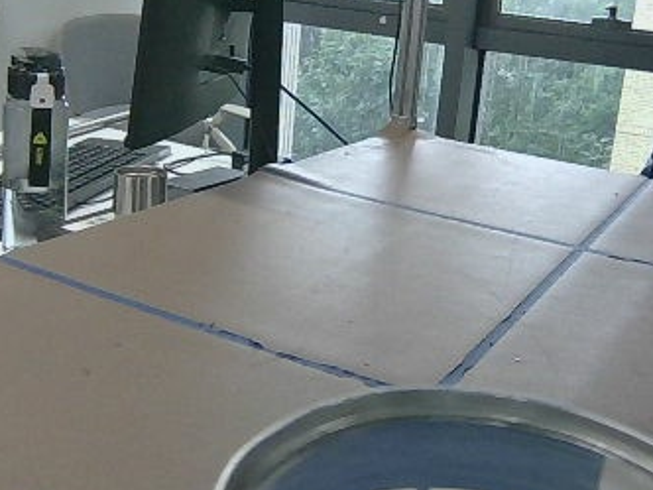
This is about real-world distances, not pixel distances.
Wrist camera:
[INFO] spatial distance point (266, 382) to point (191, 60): 0.652 meters
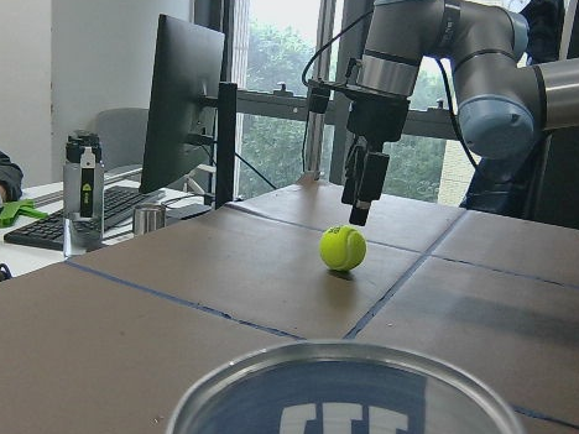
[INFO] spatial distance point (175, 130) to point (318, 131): 0.408 meters
